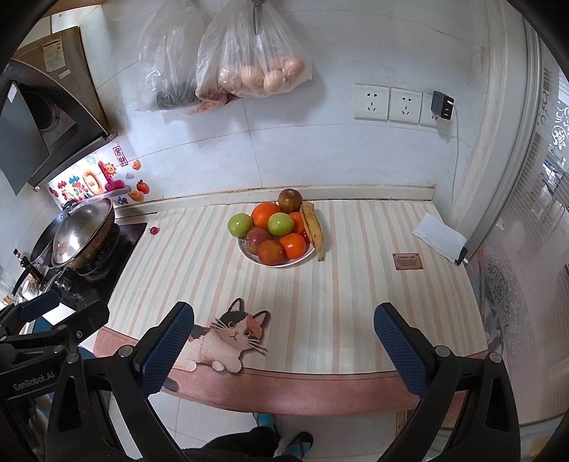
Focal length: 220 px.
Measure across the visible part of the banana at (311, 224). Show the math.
Actual span ≈ 14.5 cm
Edges: (304, 201), (323, 260)
Span in the image = √((323 − 304)² + (260 − 201)²) = 62 px
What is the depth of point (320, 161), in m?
0.567
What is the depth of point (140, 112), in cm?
45.2
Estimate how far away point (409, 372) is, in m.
0.070
